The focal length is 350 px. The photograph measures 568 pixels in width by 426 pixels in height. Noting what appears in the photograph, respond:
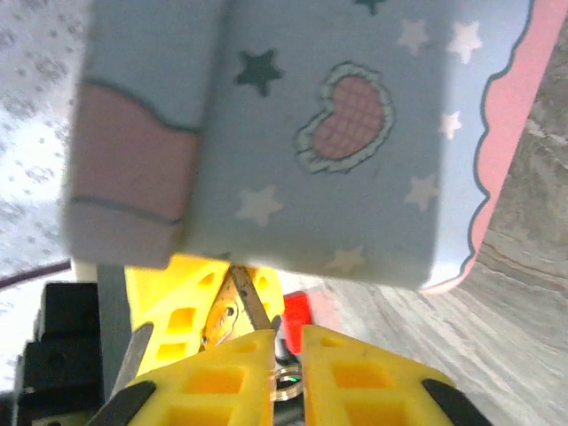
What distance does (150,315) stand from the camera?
0.10 meters

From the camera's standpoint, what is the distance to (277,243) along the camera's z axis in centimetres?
7.1

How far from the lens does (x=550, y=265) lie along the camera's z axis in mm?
102

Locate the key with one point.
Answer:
(287,375)

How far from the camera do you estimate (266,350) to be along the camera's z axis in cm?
7.6

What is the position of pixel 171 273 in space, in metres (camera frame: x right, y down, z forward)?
(-0.036, 0.019, 0.110)

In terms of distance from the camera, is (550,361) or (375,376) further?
(550,361)

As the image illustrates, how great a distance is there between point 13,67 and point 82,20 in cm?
14.0

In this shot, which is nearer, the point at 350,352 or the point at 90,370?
the point at 350,352

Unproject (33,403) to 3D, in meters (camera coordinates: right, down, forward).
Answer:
(-0.094, 0.071, 0.128)

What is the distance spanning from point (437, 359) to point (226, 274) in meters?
0.12

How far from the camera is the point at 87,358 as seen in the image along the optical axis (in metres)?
0.14

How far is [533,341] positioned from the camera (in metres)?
0.11

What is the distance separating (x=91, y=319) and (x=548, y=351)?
0.17 metres

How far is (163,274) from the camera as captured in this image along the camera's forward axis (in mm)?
110

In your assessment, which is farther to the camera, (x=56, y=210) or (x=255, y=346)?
(x=56, y=210)

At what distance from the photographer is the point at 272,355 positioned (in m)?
0.07
